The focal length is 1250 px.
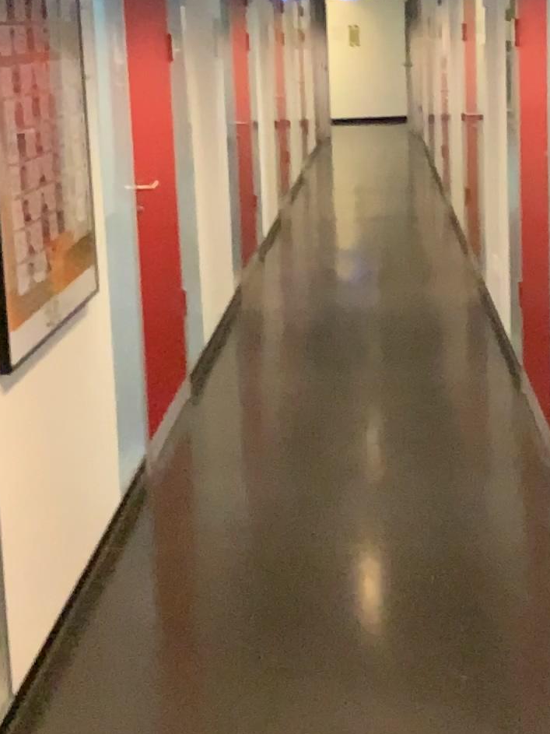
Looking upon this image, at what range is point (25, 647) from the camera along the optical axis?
10.9 ft

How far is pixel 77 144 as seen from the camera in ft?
12.0

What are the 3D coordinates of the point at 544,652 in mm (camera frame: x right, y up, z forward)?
(692, -726, 3310)

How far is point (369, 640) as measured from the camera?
340cm

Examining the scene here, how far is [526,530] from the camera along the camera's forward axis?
4059 millimetres

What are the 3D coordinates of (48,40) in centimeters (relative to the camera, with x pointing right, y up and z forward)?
(-61, 88, 329)

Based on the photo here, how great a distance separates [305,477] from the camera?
15.0 ft

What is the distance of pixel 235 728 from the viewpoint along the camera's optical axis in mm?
3018

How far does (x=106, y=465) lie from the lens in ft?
13.7

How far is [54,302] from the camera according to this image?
3.38m

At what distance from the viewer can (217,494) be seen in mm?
4458
